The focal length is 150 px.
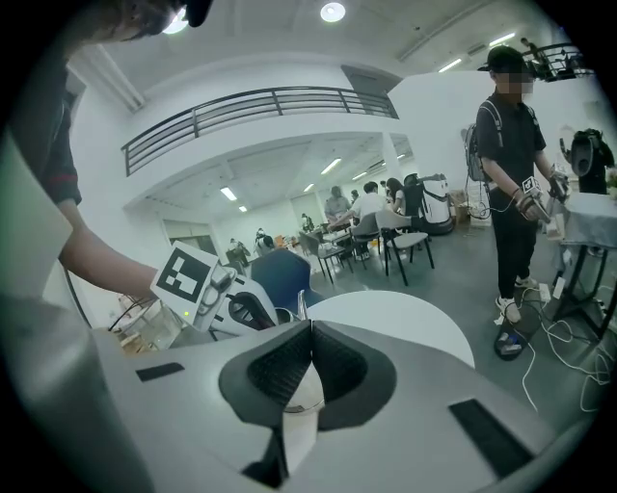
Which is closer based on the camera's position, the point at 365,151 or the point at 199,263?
the point at 199,263

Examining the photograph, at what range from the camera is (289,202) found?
204.19 inches

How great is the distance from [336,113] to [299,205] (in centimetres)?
348.2

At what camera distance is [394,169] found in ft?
9.701

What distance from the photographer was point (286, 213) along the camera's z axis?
5187 mm

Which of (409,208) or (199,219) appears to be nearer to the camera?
(409,208)

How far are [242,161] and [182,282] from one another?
3.338 m

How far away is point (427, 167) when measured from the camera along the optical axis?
2848 mm

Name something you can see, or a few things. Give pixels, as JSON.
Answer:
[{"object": "railed balcony", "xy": [261, 101]}]

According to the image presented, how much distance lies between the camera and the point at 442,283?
47.39 inches

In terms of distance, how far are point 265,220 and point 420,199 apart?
4.563m

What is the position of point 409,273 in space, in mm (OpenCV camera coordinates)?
(1253, 345, 1625)

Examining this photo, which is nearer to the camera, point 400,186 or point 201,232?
point 400,186

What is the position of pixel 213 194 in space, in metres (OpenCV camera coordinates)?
(-2.718, -1.457, 3.519)

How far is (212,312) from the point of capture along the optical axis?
0.178 m

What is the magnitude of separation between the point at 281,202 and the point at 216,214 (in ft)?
7.653

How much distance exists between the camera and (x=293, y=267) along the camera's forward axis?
1129mm

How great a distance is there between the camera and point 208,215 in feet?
14.165
